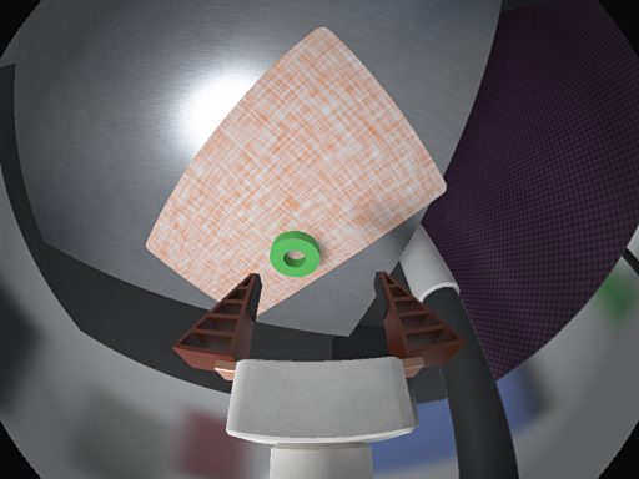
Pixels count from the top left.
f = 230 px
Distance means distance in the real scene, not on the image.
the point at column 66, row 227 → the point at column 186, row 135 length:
47 centimeters.
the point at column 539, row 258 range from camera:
34 centimeters.
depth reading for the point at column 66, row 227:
31 centimeters.
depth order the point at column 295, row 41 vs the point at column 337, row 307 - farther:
The point at column 337, row 307.
